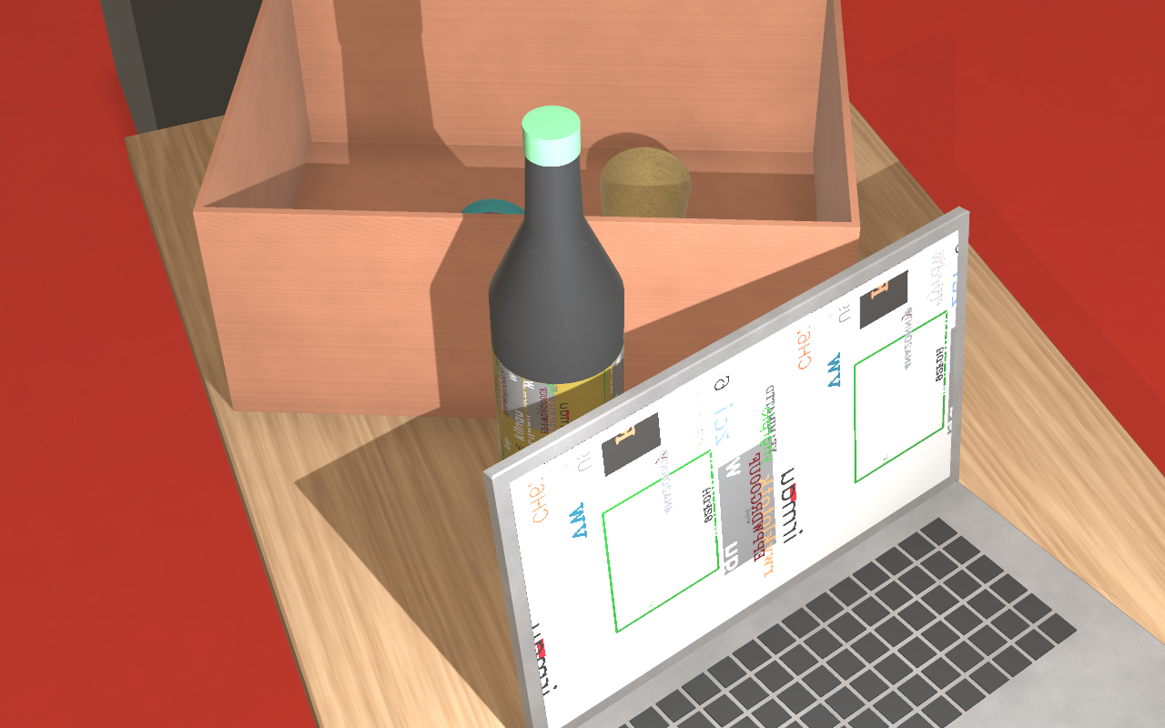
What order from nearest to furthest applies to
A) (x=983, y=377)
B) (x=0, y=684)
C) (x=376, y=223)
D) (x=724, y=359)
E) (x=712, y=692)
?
(x=724, y=359)
(x=712, y=692)
(x=376, y=223)
(x=983, y=377)
(x=0, y=684)

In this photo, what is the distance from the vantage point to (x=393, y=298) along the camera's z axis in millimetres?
1140

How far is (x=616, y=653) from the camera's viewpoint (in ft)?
3.306

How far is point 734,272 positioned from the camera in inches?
43.73

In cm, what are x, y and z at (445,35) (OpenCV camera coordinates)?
(-10.2, -24.4, 135.4)

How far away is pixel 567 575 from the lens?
95.1 cm

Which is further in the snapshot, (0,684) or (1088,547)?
(0,684)

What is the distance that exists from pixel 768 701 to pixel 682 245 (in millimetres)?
274

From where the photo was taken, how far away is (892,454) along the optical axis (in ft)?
3.570

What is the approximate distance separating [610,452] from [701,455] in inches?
2.69

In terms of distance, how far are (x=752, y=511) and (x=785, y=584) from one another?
76mm

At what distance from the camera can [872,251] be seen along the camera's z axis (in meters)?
1.328

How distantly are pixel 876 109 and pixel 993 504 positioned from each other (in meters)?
1.899

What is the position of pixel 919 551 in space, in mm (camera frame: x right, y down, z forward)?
(204, 114, 1104)

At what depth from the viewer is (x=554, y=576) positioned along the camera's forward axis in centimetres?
94.5

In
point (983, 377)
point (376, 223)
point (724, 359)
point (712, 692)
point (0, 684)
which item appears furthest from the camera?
point (0, 684)

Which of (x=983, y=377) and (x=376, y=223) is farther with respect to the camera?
(x=983, y=377)

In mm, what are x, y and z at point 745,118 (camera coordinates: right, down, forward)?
(124, -187, 1392)

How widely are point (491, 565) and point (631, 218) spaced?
228mm

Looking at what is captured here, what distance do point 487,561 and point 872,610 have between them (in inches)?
9.23

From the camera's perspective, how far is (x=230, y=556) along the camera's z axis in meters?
2.296

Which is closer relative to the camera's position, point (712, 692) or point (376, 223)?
point (712, 692)

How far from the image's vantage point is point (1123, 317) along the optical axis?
2.597 meters
